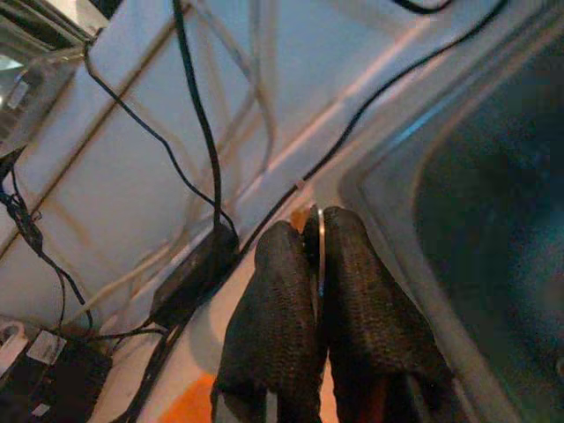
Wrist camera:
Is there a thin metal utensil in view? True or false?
True.
